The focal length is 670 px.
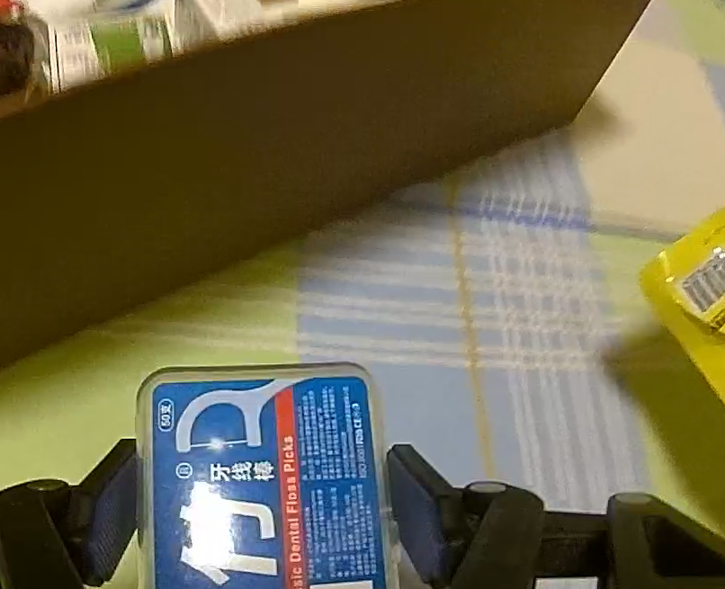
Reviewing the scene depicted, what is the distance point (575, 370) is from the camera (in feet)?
0.893

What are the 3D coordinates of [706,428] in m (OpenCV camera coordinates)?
(0.160, 0.060, 0.276)

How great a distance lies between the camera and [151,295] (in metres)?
0.236

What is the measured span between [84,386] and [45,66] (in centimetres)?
14.0

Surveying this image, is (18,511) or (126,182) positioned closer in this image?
(18,511)

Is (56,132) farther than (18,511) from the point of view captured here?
Yes

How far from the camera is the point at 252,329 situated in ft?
0.807

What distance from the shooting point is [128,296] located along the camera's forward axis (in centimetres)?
22.4

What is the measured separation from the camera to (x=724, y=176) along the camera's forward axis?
37.2cm

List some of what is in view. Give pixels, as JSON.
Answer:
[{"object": "floss box", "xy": [263, 497]}]

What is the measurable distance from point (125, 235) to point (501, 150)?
0.660 ft

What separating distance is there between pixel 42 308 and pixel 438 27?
0.154 meters

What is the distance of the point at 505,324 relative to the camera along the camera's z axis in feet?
0.902

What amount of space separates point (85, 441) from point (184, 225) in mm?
80

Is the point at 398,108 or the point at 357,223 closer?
the point at 398,108

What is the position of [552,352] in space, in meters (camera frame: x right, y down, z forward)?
(0.080, 0.024, 0.274)

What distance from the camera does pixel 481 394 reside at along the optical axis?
0.256 m

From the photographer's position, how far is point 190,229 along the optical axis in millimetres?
213
